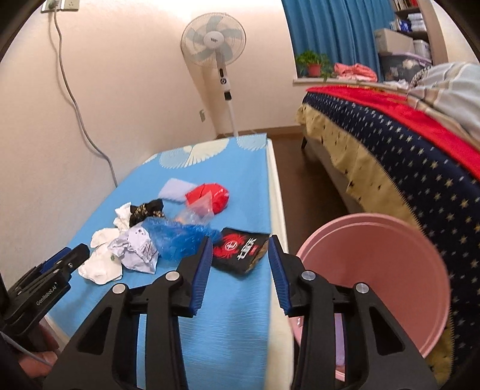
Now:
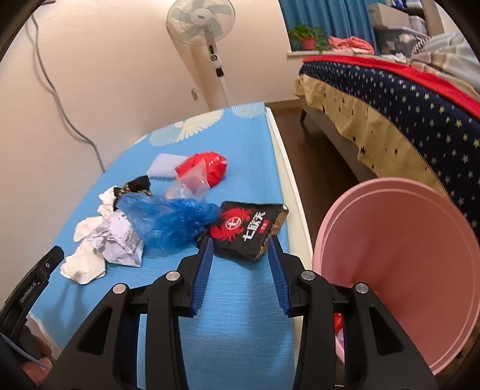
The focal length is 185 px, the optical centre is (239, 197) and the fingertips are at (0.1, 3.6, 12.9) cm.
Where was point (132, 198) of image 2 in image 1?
[155, 221]
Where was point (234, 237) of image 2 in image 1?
[230, 256]
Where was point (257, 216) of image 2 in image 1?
[249, 241]
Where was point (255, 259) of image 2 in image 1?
[245, 272]
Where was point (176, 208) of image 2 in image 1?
[189, 232]
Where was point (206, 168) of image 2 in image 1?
[212, 199]
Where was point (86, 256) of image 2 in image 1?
[103, 261]
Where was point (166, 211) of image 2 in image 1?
[181, 233]
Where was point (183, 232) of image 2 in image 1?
[193, 249]
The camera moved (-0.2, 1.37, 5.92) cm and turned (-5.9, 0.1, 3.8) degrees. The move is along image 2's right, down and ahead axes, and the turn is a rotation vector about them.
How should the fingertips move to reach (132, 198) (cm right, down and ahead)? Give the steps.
Match in image 1: (155, 221)
Lens distortion: too large to triangulate
Depth by eye ≈ 15.2 cm
Right of the camera ≈ -10.0 cm
Down from the camera ≈ 0.1 cm
Offset = (right, down, depth) − fingertips = (-10.0, 0.1, 15.2) − (0.1, 3.6, 12.9) = (-10.1, -3.5, 2.3) cm
If I closed now, would that point be between the fingertips? no
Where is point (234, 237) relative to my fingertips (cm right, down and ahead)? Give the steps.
Match in image 1: (230, 256)
Lens distortion: small
Without the rotation = (230, 256) rotated by (5.9, -0.1, -3.8) degrees = (233, 236)
Shift in x = 233 − 234 = -1 px, too small to triangulate
Depth by eye ≈ 17.2 cm
Right of the camera = (x − centre x) × depth / focal length = (234 − 239) × 17.2 / 185 = -0.5 cm
Down from the camera = (y − centre y) × depth / focal length = (237 − 197) × 17.2 / 185 = 3.7 cm
Offset = (right, down, depth) − fingertips = (-0.5, 3.7, 17.2) − (0.1, 3.6, 12.9) = (-0.6, 0.1, 4.3) cm
If I closed now, would that point be between the fingertips? no
